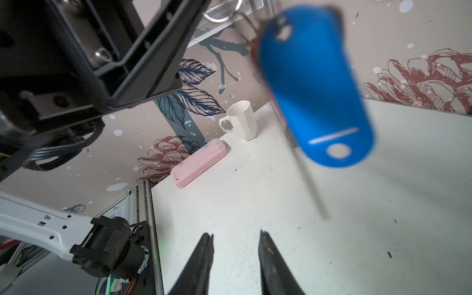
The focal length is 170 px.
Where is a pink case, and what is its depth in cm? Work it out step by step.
Position in the image: (213, 151)
Endpoints: (173, 181), (223, 144)
Size in pixels = sqrt((223 - 173)^2 + (181 - 144)^2) = 62 px
True size ≈ 20.0 cm
Depth = focal length * true size / size in pixels = 170 * 20.0 / 62 = 54.8 cm
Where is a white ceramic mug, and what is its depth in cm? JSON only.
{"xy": [246, 130], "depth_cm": 55.0}
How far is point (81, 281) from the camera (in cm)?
42.6
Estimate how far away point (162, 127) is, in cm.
62.1
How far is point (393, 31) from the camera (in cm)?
41.0
